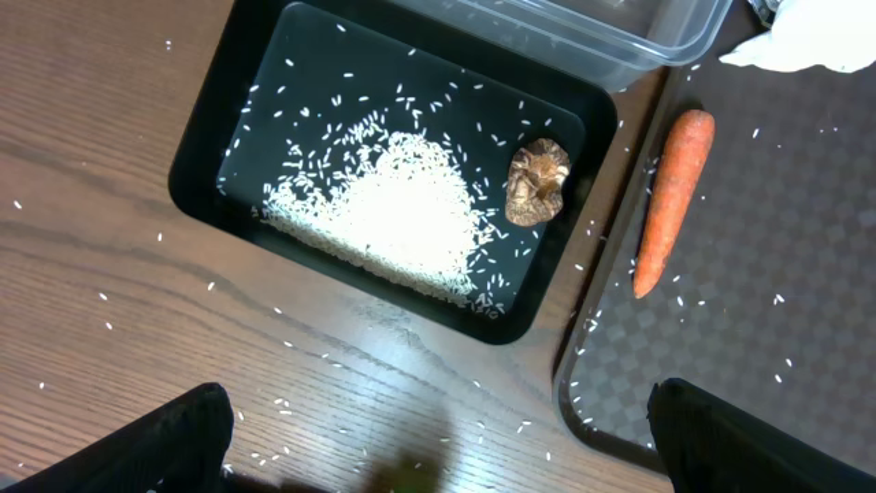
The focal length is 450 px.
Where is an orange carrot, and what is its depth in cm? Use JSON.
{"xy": [691, 134], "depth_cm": 30.1}
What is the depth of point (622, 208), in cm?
32.9
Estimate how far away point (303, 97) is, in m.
0.339
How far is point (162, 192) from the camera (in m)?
0.348
